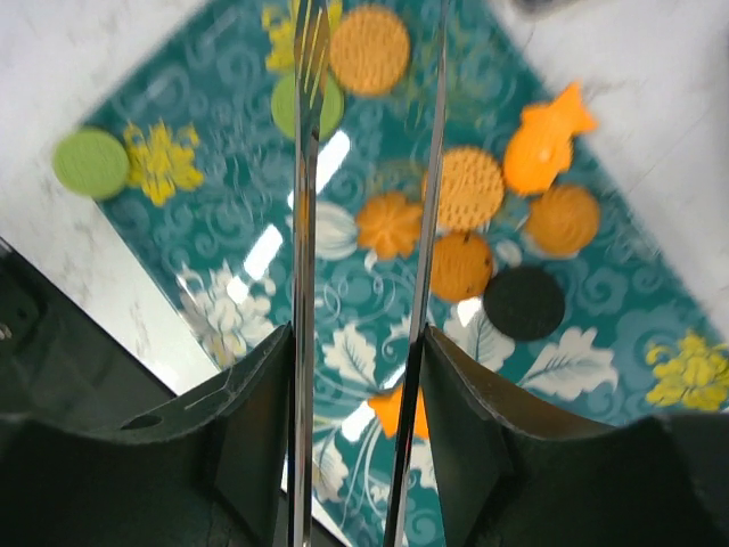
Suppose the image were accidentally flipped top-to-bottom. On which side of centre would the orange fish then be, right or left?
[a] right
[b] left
[a]
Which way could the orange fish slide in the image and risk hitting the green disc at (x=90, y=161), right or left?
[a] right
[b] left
[b]
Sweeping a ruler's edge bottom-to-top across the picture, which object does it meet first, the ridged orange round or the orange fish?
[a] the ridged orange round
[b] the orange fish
[b]
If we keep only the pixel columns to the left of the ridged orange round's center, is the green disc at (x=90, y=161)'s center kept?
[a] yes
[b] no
[a]
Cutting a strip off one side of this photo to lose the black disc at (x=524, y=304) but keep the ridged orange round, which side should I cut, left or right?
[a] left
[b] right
[b]
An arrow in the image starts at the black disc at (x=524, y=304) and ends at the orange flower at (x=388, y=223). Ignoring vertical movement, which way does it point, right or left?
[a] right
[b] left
[b]
